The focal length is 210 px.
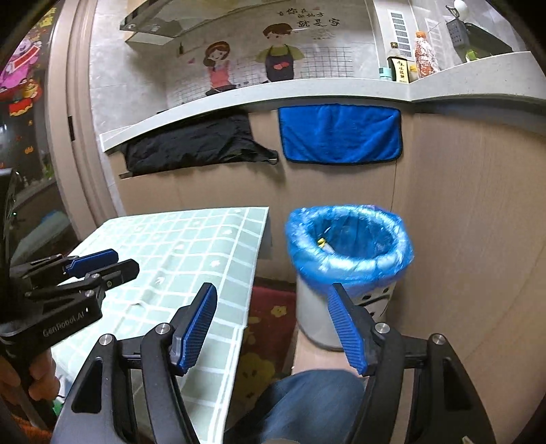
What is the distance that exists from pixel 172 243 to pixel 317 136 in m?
0.46

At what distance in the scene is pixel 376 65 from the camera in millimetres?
727

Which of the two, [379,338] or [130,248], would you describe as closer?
[379,338]

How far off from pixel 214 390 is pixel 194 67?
154.8 centimetres

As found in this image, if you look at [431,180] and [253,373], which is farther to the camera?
[253,373]

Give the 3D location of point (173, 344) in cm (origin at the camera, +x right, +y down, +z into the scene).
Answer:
(-3.7, 4.3, 6.6)

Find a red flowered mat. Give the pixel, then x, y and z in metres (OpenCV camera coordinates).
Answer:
[269,324], at (-0.007, 0.370, 0.784)

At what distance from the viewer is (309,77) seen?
0.88 meters

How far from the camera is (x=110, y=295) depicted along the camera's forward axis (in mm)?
297

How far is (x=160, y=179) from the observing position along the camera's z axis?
800 millimetres

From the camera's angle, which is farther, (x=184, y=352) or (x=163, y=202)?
(x=163, y=202)

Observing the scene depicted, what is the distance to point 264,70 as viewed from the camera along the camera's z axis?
0.92 m

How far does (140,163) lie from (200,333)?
95.7 centimetres

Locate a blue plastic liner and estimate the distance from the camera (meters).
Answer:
(341, 270), 0.319 meters

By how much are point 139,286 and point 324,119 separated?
0.59 m

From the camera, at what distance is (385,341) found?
65 mm

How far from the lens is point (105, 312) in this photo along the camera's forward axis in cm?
26.0

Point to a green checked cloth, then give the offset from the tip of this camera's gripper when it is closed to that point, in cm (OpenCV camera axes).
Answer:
[191,246], offset (-16.4, -0.7, 27.8)

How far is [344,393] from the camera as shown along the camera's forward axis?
24.9 centimetres

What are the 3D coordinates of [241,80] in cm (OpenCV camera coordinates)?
(-17.5, -87.8, 98.5)
